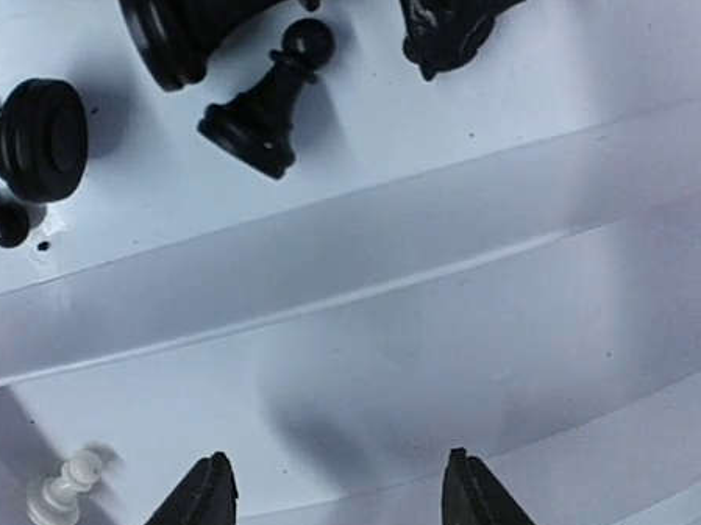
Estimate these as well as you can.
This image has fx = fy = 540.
tool tip to the white pawn, distance please
Measure in m.
0.083 meters
